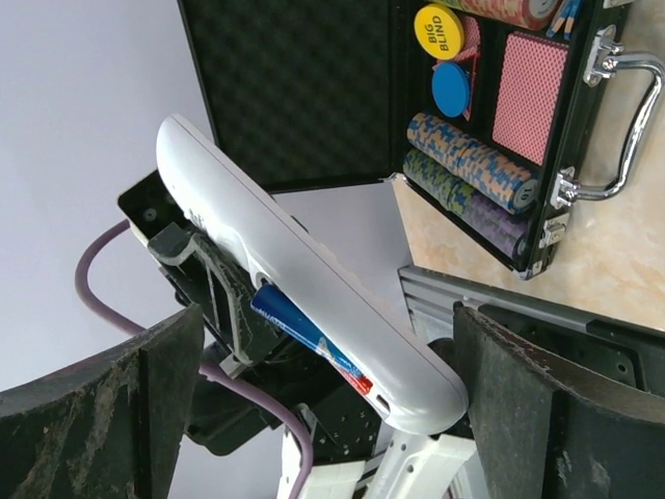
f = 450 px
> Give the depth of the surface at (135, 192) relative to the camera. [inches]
Approx. 11.3 in.
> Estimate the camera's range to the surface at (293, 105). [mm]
Approx. 489 mm.
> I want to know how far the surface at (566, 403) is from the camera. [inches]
Approx. 3.0 in.
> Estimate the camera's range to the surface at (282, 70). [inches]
Approx. 18.3 in.
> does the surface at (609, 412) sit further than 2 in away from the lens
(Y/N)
Y.
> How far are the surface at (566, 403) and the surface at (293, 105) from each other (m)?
Approx. 0.459 m.
